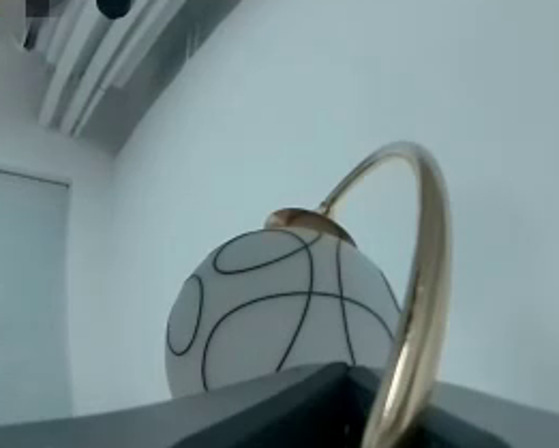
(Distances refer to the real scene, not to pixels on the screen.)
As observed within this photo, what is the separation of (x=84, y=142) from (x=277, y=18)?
193.9 cm

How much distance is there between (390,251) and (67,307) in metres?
2.093

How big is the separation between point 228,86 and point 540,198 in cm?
125.2

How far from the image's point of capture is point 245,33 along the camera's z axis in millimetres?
1335

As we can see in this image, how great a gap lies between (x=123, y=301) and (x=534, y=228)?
203.8 centimetres

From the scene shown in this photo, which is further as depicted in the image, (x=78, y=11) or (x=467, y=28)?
(x=78, y=11)

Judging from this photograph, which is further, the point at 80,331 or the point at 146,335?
the point at 80,331

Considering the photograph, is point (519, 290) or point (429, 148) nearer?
point (519, 290)

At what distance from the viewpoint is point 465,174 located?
22.83 inches

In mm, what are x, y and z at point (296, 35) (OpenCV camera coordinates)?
(40, -675, 1060)

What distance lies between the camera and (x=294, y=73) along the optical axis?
1027 mm

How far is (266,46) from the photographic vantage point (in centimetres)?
118.4

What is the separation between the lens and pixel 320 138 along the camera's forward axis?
897mm

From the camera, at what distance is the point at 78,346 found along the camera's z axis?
74.36 inches

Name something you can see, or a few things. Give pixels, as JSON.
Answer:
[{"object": "globe", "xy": [273, 316]}]

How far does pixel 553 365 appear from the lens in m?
0.412

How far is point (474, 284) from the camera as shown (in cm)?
54.3

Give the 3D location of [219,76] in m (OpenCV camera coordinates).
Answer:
(-0.294, -0.673, 1.427)
